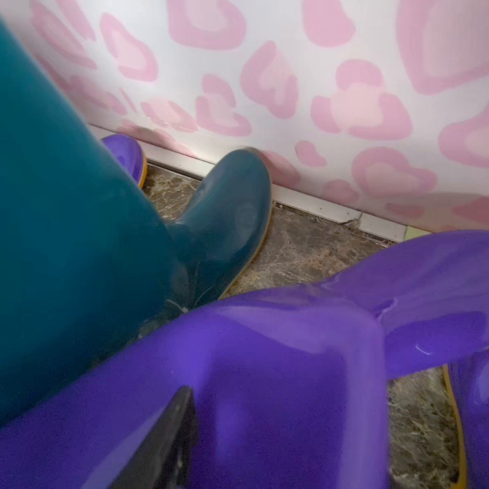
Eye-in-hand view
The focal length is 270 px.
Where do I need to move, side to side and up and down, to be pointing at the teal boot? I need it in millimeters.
85 mm to the left / 38 mm up
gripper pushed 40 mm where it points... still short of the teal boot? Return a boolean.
false
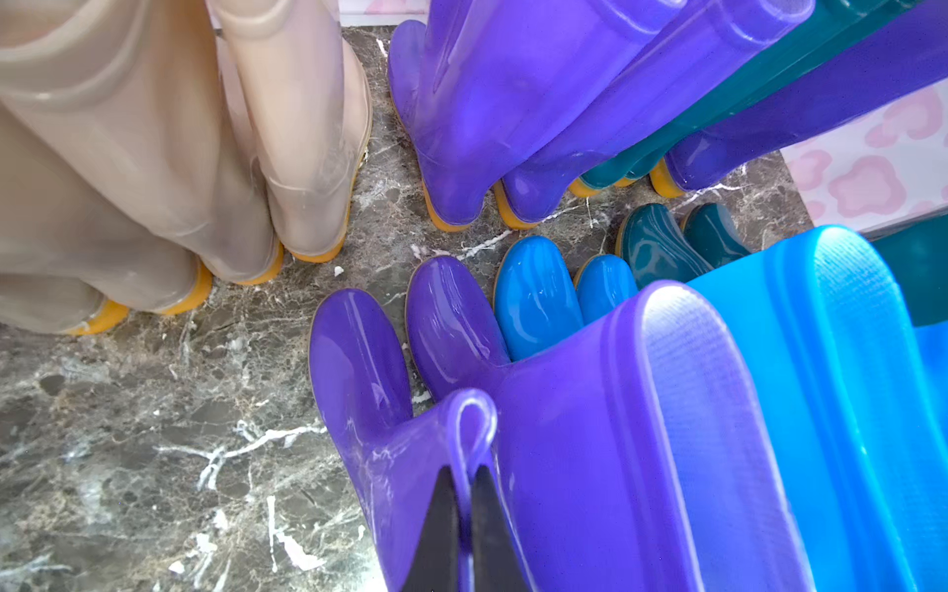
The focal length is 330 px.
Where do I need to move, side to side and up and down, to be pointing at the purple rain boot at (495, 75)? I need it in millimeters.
20 mm to the right / 109 mm up
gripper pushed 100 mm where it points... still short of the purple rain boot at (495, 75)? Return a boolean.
true
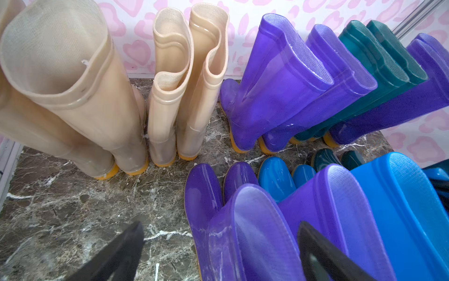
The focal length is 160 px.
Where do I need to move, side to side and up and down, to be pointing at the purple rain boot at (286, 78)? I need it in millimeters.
102 mm to the right / 59 mm up
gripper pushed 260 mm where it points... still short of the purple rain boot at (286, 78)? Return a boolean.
false
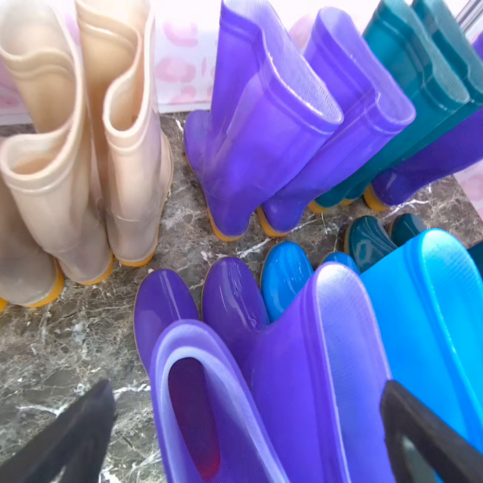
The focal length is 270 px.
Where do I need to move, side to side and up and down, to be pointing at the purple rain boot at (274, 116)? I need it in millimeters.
25 mm to the right / 72 mm up
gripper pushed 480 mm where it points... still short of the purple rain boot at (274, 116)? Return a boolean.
false
